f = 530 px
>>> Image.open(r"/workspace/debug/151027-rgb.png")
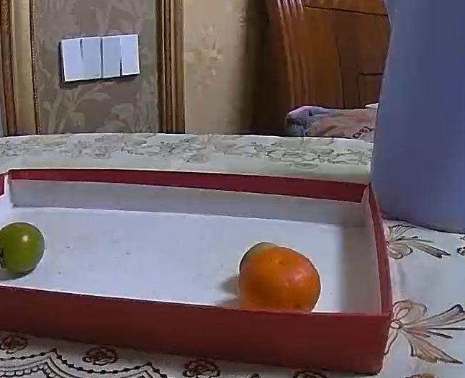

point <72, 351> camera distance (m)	0.26
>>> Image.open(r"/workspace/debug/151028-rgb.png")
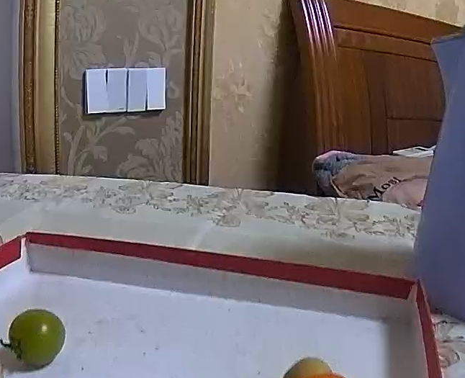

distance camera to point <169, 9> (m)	1.10
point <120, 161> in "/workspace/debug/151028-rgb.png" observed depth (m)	1.12
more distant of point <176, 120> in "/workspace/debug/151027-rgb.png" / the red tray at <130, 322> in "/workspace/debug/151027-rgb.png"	point <176, 120> in "/workspace/debug/151027-rgb.png"
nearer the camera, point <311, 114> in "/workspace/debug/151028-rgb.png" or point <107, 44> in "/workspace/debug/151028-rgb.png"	point <107, 44> in "/workspace/debug/151028-rgb.png"
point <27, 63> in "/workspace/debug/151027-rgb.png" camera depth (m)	1.01
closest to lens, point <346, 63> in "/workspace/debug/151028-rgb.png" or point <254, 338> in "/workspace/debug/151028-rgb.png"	point <254, 338> in "/workspace/debug/151028-rgb.png"
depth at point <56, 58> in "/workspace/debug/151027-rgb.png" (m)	1.05
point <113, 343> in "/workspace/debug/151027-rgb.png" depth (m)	0.26
